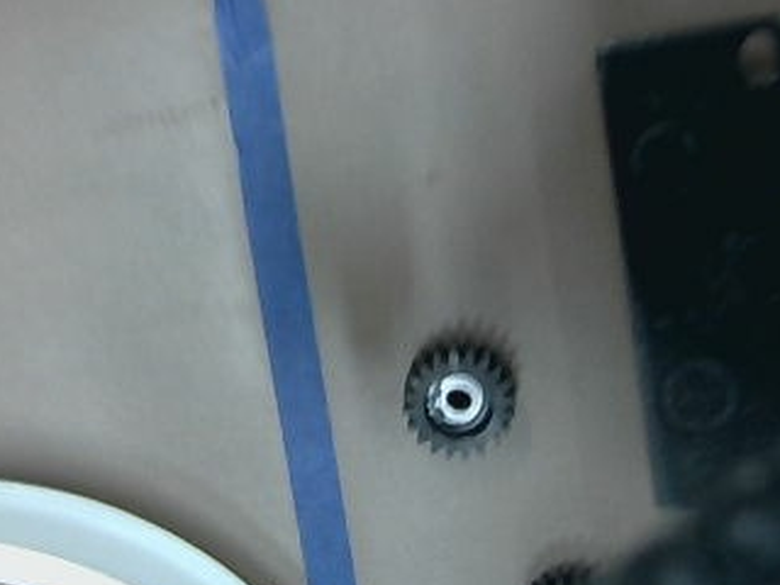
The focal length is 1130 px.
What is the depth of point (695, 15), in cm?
21.0
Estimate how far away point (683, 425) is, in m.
0.215
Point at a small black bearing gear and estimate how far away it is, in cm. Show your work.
Position in the image: (461, 386)
Edges: (460, 337), (460, 452)
Size in pixels = 452 − 337 = 115 px
Physical size ≈ 2.2 cm
Distance = focal length × physical size ÷ size in pixels = 1130 × 2.2 ÷ 115 = 21.6 cm
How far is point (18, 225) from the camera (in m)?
0.219
